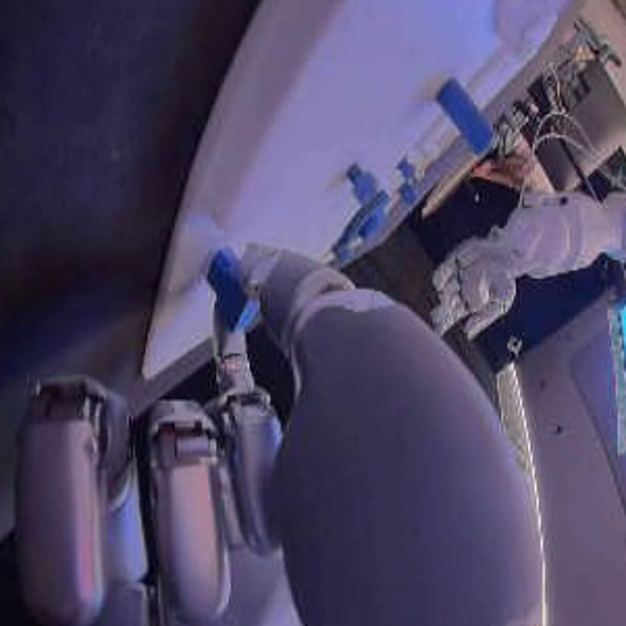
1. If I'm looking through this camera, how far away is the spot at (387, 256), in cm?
~181.8 cm
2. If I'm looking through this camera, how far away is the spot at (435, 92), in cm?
~13.5 cm
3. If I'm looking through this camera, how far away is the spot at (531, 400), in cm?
~186.9 cm
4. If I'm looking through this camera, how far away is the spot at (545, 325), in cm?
~220.0 cm
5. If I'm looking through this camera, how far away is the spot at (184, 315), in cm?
~14.5 cm
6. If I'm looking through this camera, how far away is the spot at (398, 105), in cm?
~12.1 cm
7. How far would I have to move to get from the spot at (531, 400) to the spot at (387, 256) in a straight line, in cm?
~155.3 cm
